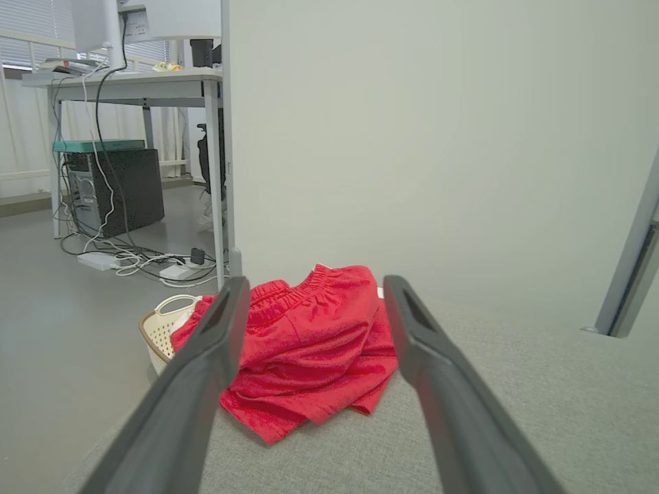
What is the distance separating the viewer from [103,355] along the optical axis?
0.865 m

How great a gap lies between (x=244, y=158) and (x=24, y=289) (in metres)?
0.988

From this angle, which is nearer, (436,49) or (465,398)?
(465,398)

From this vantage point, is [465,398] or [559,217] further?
[559,217]

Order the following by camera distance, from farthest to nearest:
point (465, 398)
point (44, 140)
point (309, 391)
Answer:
1. point (44, 140)
2. point (309, 391)
3. point (465, 398)

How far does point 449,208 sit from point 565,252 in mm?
265

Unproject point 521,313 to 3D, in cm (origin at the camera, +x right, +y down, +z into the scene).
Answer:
(46.0, 15.8, 78.9)

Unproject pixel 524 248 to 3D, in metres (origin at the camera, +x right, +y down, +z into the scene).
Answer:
(0.441, 0.004, 0.750)

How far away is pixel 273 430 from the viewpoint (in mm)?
258

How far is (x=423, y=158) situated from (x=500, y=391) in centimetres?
57.5

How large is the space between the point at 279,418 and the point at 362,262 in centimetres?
65.1

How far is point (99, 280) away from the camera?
1.252 meters

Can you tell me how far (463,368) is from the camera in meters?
0.071

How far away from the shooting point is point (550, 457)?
24.9cm

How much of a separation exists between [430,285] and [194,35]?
3.616ft

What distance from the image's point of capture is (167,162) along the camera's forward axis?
9.053 ft

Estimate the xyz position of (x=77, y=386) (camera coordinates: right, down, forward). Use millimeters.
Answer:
(-604, 334, 756)

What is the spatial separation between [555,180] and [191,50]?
1.291m

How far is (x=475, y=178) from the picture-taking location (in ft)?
2.459

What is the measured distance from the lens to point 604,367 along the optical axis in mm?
365

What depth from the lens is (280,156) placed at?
0.898 m

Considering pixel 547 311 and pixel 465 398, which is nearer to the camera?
pixel 465 398

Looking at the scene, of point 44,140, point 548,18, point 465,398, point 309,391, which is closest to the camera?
point 465,398
